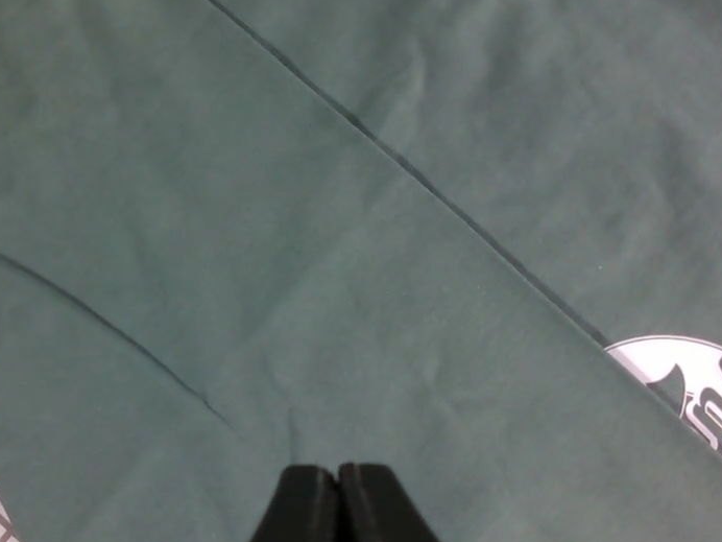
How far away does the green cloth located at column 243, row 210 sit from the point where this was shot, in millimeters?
330 mm

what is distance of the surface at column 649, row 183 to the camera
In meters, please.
0.315 m

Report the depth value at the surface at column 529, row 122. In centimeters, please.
32.4 cm

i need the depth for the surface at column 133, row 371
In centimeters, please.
32.3 cm

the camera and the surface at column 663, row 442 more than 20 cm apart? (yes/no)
yes

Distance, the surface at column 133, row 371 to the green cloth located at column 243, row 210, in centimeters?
6.8 cm

